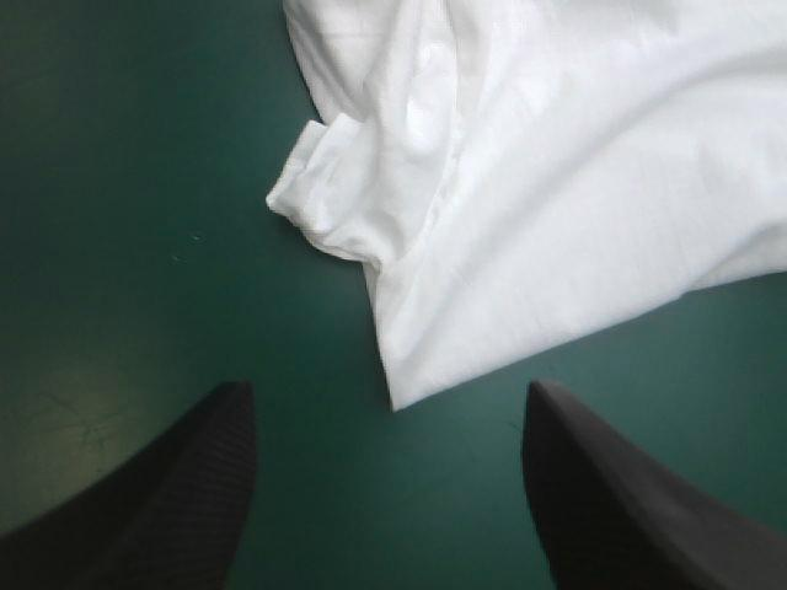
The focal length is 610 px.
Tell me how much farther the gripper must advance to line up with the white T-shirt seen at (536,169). 190 millimetres
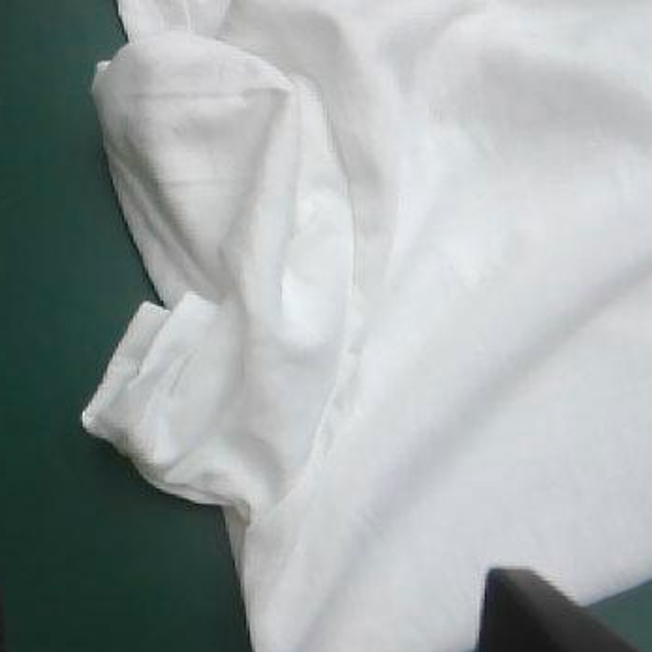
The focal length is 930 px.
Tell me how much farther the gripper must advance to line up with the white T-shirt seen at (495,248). 209 millimetres
